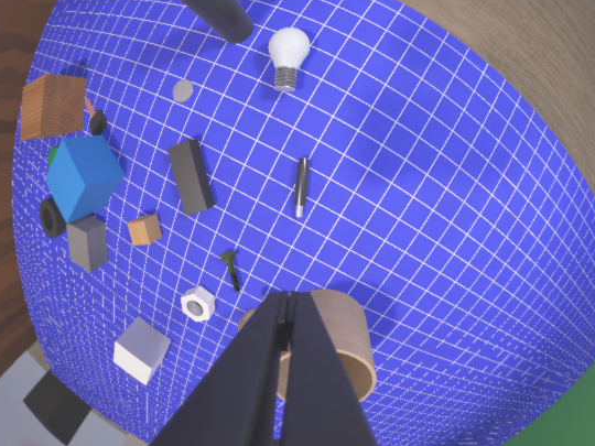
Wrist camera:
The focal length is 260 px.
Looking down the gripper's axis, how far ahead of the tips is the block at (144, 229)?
11.9 cm
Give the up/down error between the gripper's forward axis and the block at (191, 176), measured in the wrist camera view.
up 3.7 cm
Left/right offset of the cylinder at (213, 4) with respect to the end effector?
left 5.3 cm
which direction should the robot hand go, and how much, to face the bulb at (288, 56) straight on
left 0.9 cm, then up 12.4 cm
